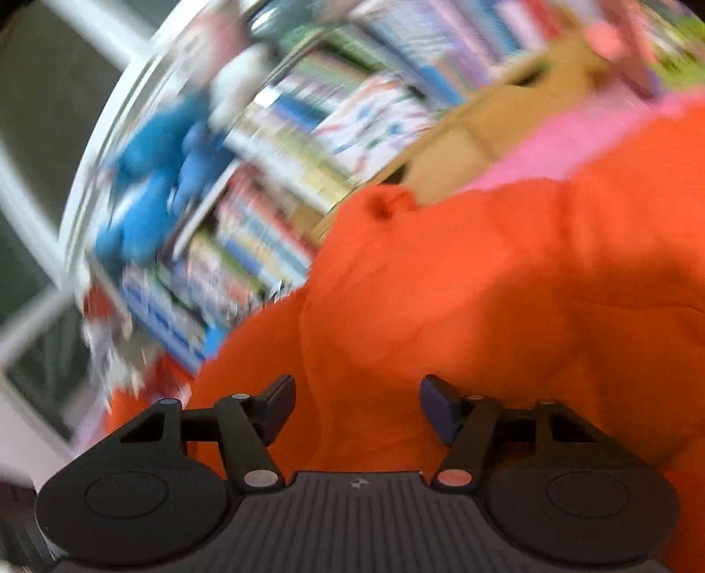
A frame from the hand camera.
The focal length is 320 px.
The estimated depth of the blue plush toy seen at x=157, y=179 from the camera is 44.3 centimeters.
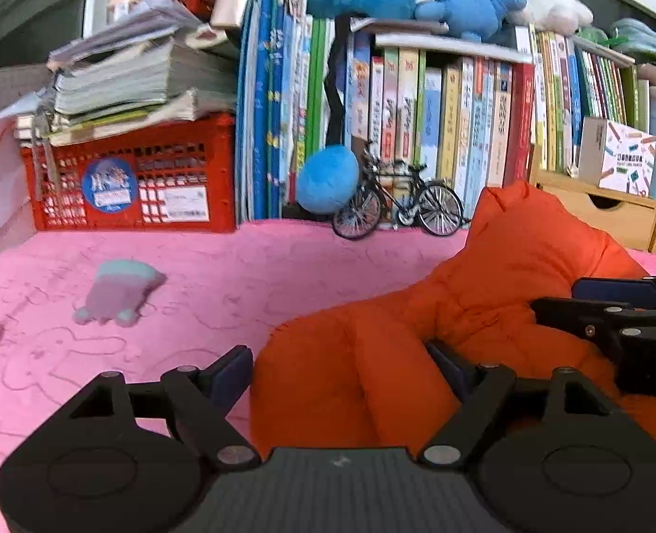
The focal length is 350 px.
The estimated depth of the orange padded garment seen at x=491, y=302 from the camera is 13.5 centimeters.
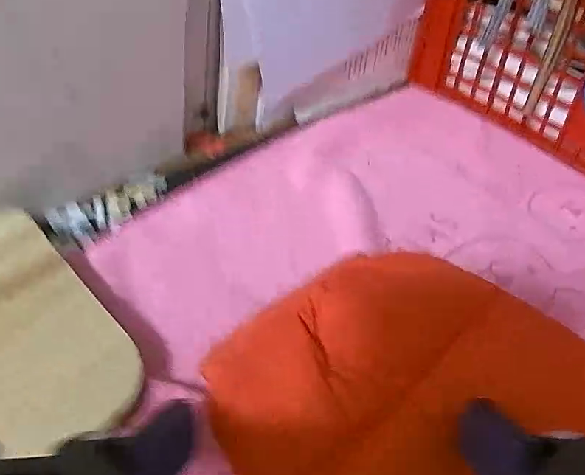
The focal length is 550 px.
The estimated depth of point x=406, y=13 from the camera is 35.5 centimeters.
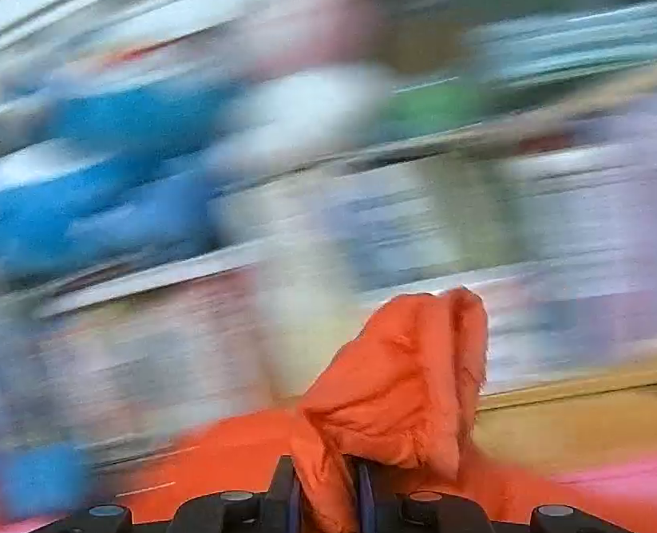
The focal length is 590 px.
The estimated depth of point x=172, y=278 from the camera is 53.9 centimeters.
